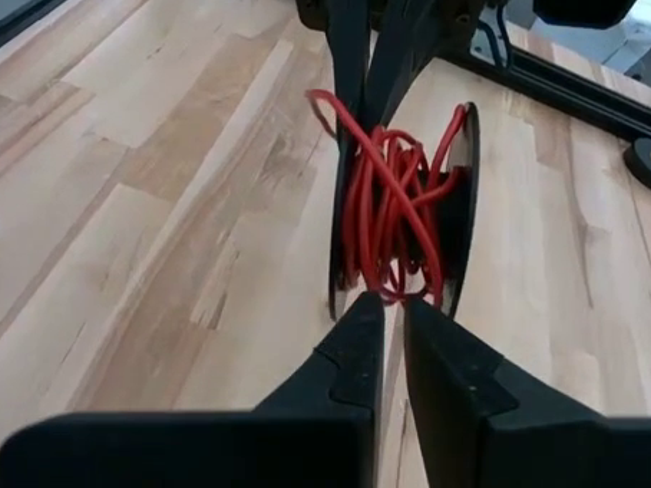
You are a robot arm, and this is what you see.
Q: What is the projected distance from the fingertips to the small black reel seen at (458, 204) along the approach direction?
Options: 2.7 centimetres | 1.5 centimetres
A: 2.7 centimetres
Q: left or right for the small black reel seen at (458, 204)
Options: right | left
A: right
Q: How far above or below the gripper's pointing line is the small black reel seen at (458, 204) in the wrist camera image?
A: 1.9 centimetres up
